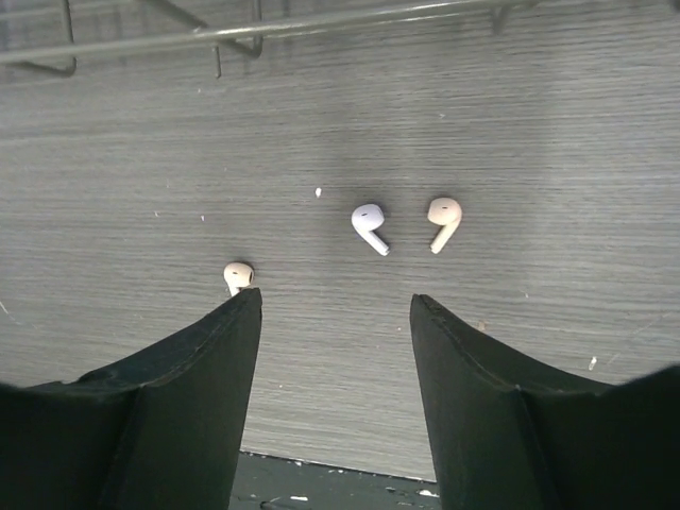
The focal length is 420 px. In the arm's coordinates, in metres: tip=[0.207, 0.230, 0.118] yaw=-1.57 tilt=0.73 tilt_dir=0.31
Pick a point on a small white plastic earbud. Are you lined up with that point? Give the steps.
Small white plastic earbud: pixel (444, 213)
Going straight down, the gripper lands at: (380, 255)
Gap right in the image ≈ 0.035 m
Gap up in the image ≈ 0.026 m
Image right, in the arm's axes = (cos(yaw), sin(yaw)) = (cos(-1.57), sin(-1.57)) = (0.001, -1.000)
Image up, in the arm's axes = (-sin(yaw), cos(yaw)) = (1.000, 0.001)
Move = gap right × image right + gap up × image up = 0.035 × (0.001, -1.000) + 0.026 × (1.000, 0.001) = (0.026, -0.035) m
Target = tip + move = (0.207, 0.230) + (0.026, -0.035) = (0.233, 0.195) m
Distance to move = √(0.026² + (-0.035)²) = 0.044 m
Lined up (within 0.02 m)? 0.044 ≥ 0.02, so no
